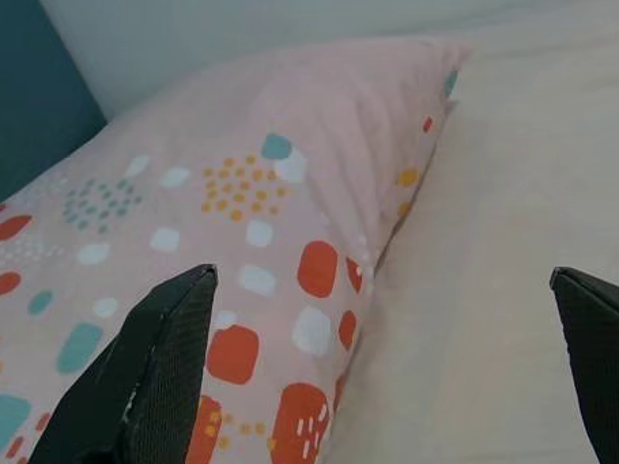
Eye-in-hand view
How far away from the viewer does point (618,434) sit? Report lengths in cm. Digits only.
8.5

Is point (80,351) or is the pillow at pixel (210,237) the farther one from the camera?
pillow at pixel (210,237)

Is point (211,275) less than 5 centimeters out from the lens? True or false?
false

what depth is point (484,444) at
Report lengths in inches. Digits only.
12.9

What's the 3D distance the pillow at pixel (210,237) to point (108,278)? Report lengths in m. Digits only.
0.062

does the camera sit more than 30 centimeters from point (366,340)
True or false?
true

